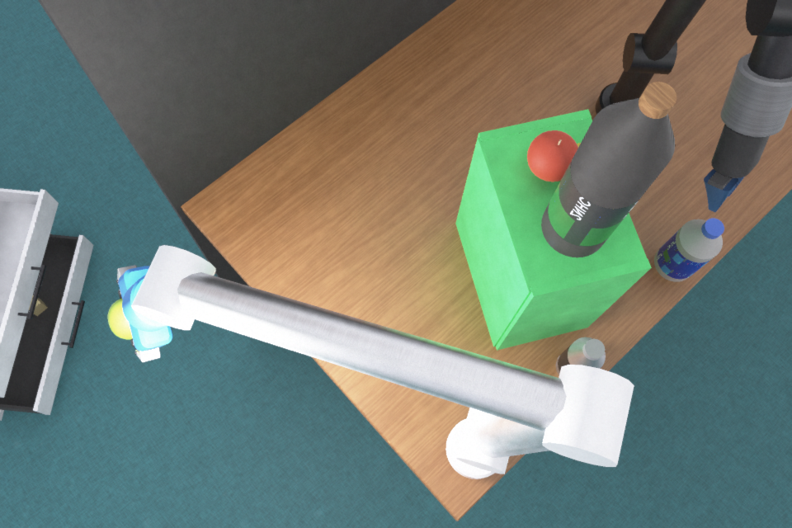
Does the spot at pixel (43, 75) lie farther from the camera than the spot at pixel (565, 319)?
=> Yes
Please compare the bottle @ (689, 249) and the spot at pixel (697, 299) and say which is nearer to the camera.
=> The bottle @ (689, 249)
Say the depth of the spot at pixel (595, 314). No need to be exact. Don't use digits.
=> One thousand one hundred thirty-five millimetres
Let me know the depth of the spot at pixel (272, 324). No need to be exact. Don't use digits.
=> Seven hundred seventy-one millimetres
